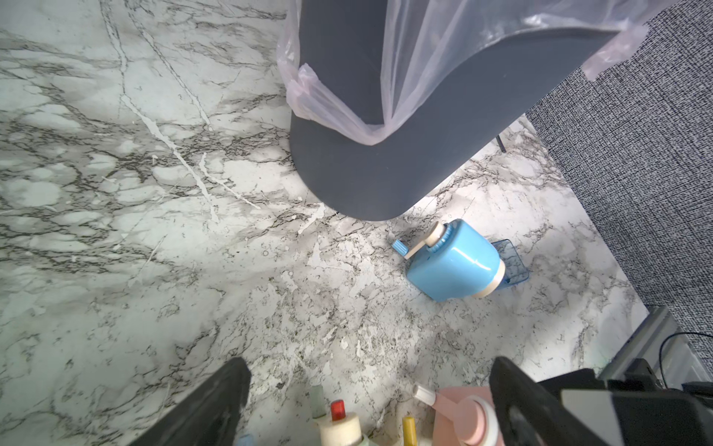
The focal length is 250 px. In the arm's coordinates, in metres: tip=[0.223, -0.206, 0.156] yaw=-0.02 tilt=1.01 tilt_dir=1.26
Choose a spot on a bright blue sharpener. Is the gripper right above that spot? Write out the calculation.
Bright blue sharpener: pixel (456, 267)
Spot straight below the gripper: (295, 366)
Gap right in the image ≈ 0.128 m
Gap up in the image ≈ 0.078 m
Image right, in the arm's axes = (cos(yaw), sin(yaw)) = (cos(-0.02), sin(-0.02)) = (1.000, -0.020)
Image up, in the arm's axes = (-sin(yaw), cos(yaw)) = (0.020, 1.000)
Move = gap right × image right + gap up × image up = 0.128 × (1.000, -0.020) + 0.078 × (0.020, 1.000) = (0.130, 0.075) m
Target = tip + move = (0.223, -0.206) + (0.130, 0.075) = (0.353, -0.131) m
Distance to move = √(0.130² + 0.075²) = 0.150 m
Lined up (within 0.02 m)? 0.150 ≥ 0.02, so no
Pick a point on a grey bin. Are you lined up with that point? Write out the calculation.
Grey bin: pixel (370, 181)
Spot straight below the gripper: (295, 366)
Gap right in the image ≈ 0.037 m
Gap up in the image ≈ 0.141 m
Image right, in the arm's axes = (cos(yaw), sin(yaw)) = (cos(-0.02), sin(-0.02)) = (1.000, -0.020)
Image up, in the arm's axes = (-sin(yaw), cos(yaw)) = (0.020, 1.000)
Move = gap right × image right + gap up × image up = 0.037 × (1.000, -0.020) + 0.141 × (0.020, 1.000) = (0.040, 0.140) m
Target = tip + move = (0.223, -0.206) + (0.040, 0.140) = (0.263, -0.066) m
Distance to move = √(0.040² + 0.140²) = 0.146 m
Lined up (within 0.02 m)? 0.146 ≥ 0.02, so no
